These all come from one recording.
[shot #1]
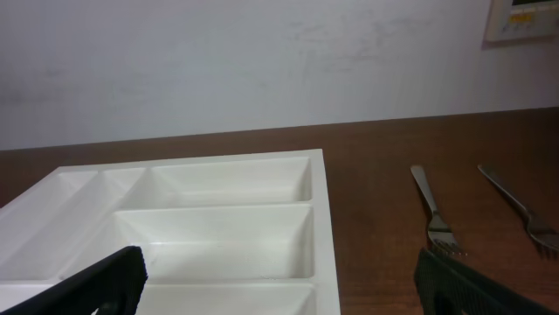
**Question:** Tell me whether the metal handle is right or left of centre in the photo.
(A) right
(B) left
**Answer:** A

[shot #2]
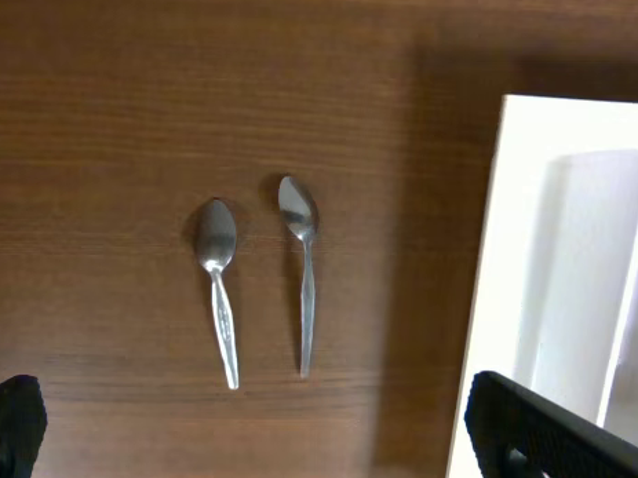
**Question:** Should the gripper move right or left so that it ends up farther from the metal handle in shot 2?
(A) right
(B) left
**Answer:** A

